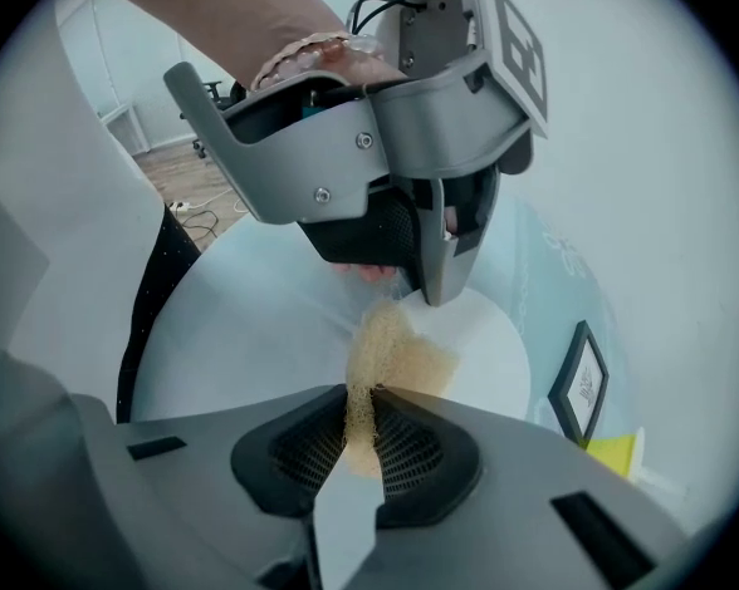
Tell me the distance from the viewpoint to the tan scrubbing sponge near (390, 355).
It's about 0.106m away.

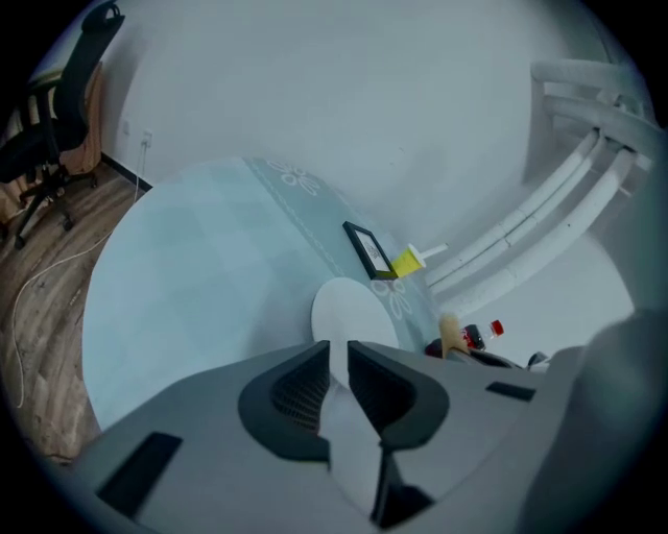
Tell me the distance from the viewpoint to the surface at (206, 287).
It's about 0.111m away.

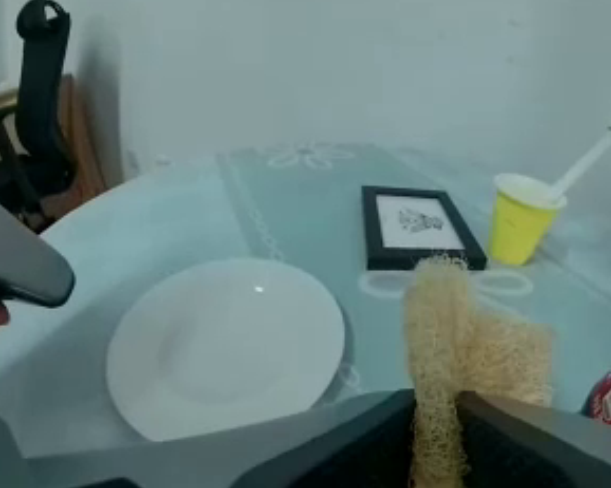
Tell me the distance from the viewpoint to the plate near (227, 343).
It's about 0.218m away.

